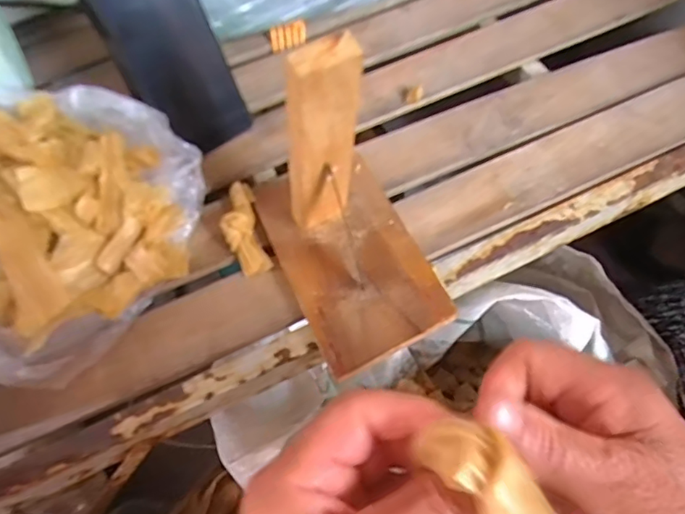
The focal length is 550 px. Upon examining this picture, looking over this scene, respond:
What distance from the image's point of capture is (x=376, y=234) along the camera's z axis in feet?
1.404

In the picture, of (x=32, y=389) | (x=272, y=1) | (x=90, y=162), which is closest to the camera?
(x=32, y=389)

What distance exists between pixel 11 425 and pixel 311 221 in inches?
10.12

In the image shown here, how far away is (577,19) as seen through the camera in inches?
22.13

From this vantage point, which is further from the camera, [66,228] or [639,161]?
[639,161]

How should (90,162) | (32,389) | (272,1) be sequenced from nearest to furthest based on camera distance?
(32,389), (90,162), (272,1)

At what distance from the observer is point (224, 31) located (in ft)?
1.765

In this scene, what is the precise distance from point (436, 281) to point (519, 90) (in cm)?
22.3

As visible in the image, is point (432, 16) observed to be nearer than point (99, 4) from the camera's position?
No

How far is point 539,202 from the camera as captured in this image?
451mm

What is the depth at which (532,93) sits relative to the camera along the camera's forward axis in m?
0.508

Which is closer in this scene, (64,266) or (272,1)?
(64,266)

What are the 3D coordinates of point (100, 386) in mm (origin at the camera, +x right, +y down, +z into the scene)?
(-176, 95, 400)

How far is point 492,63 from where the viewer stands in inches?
21.15

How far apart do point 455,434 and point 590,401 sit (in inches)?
2.60

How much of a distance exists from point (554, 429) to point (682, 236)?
697 millimetres

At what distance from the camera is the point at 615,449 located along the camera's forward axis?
7.51 inches

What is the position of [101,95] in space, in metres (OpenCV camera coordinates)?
(-0.205, -0.138, 0.469)

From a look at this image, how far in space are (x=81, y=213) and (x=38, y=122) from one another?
92mm

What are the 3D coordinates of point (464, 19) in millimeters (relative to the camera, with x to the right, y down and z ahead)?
(128, -249, 575)

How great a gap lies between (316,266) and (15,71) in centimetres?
35.1

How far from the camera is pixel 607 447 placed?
0.628ft

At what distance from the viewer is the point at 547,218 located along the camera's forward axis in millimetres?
442
